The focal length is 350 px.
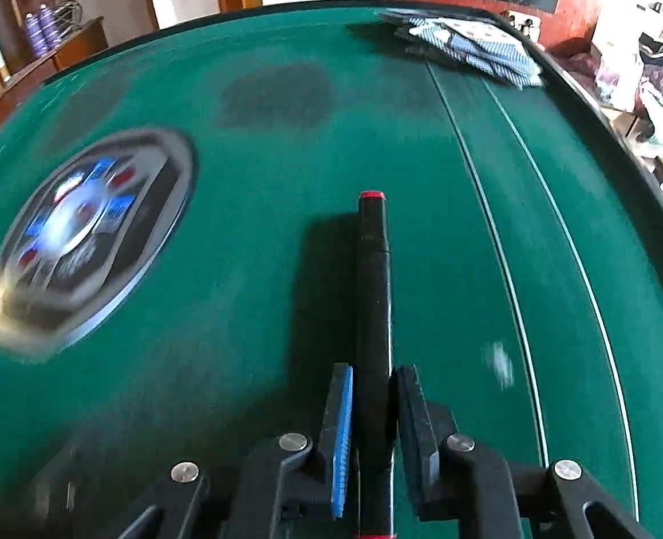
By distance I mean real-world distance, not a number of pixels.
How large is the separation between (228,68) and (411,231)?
0.264 meters

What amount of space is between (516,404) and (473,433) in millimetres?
22

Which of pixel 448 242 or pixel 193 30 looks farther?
pixel 193 30

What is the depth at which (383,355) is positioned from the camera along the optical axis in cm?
11.5

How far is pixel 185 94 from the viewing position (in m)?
0.275

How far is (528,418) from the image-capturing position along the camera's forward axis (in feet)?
0.372

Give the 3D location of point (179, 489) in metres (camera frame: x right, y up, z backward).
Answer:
(-0.033, -0.044, -0.057)

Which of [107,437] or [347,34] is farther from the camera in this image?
[347,34]

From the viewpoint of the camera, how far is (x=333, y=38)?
323mm

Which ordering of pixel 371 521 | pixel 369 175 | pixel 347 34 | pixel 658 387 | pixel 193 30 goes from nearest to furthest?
pixel 371 521, pixel 658 387, pixel 369 175, pixel 347 34, pixel 193 30

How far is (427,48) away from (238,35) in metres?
0.235

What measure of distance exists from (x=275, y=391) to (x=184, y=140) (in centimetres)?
19.2

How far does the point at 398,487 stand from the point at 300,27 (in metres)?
0.450

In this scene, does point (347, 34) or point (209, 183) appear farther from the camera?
point (347, 34)

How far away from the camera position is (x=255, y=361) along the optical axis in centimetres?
13.8

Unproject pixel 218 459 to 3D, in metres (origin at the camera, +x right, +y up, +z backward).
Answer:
(-0.045, -0.072, -0.116)

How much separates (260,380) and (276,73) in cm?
26.3

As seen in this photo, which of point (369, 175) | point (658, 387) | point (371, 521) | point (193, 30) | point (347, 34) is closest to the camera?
point (371, 521)

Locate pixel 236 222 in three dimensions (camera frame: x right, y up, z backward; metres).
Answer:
(-0.050, 0.025, -0.179)

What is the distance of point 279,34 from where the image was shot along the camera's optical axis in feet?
1.121

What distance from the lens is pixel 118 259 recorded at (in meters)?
0.173

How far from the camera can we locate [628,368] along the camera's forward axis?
0.381 ft

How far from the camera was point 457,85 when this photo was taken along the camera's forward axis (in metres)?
0.251
